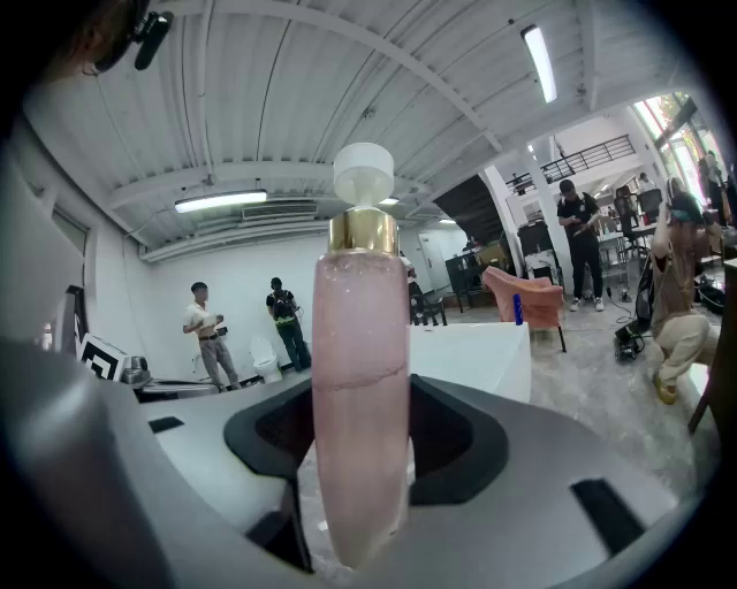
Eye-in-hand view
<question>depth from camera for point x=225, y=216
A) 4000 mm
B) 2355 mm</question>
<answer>B</answer>
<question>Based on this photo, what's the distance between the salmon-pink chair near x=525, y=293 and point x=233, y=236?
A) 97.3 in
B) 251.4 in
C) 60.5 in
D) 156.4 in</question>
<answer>D</answer>
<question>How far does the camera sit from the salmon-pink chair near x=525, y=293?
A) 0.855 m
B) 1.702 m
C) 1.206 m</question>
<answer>C</answer>
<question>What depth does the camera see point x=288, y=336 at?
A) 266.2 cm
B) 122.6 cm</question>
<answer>A</answer>
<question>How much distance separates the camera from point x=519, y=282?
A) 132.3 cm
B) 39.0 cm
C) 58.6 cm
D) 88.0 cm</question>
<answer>A</answer>
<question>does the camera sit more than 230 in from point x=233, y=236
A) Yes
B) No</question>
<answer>B</answer>
